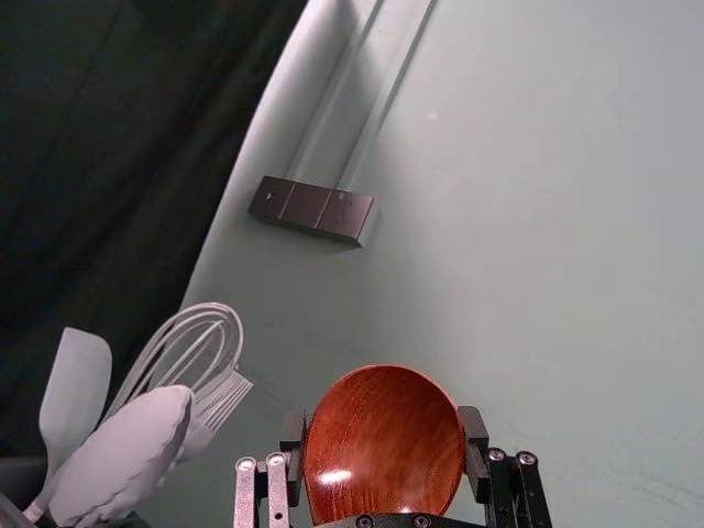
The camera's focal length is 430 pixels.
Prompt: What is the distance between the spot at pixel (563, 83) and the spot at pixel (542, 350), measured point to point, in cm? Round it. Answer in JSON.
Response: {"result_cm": 46}

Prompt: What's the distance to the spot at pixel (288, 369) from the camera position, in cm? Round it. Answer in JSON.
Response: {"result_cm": 77}

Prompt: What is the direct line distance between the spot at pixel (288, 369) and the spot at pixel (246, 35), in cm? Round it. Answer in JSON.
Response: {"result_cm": 69}

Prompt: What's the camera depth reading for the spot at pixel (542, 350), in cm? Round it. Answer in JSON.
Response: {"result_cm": 63}

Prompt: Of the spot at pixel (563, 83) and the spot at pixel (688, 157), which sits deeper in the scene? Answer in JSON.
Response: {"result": "spot at pixel (563, 83)"}

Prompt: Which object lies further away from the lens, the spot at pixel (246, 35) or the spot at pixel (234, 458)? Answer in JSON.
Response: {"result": "spot at pixel (246, 35)"}

